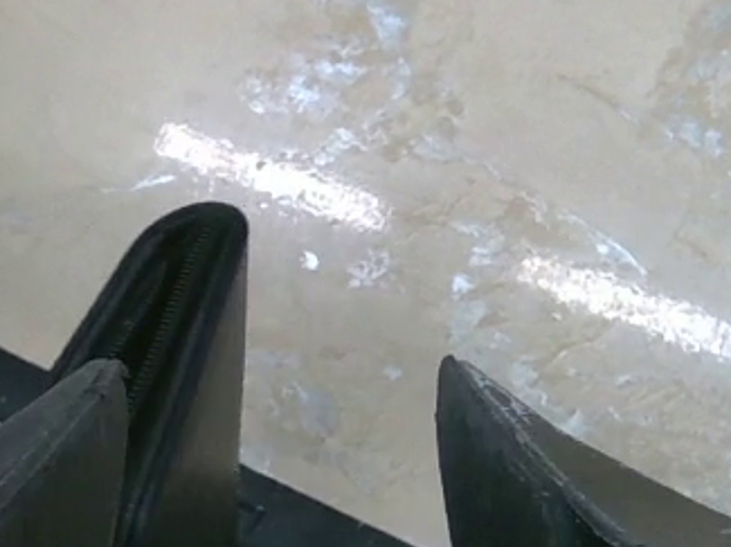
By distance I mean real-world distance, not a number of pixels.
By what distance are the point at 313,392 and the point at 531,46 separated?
0.670 feet

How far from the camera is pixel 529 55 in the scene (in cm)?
45.0

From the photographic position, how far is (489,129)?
44.7 cm

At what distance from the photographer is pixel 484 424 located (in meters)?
0.116

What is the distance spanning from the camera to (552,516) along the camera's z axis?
3.42 inches

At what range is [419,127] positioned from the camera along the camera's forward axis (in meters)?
0.455

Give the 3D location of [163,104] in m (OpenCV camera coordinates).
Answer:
(-0.114, -0.095, 0.489)

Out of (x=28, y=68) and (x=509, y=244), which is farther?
(x=28, y=68)

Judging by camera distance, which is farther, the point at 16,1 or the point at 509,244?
the point at 16,1

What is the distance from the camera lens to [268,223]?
462 mm

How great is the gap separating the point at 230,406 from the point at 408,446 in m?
0.212

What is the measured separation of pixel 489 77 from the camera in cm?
45.2

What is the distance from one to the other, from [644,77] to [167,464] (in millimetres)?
339

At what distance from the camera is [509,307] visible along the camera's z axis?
428 millimetres

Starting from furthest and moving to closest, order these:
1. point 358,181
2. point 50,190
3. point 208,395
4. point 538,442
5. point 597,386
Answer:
1. point 50,190
2. point 358,181
3. point 597,386
4. point 208,395
5. point 538,442

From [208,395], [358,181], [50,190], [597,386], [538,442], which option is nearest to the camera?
[538,442]

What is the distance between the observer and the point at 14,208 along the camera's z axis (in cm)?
49.7

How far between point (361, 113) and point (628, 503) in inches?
15.34

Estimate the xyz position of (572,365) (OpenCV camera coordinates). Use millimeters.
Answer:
(95, 43, 418)

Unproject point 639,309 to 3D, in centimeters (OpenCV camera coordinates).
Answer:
(12.5, 1.6, 41.6)

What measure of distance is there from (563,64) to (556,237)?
0.088 m

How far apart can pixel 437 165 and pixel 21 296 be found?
0.242 metres
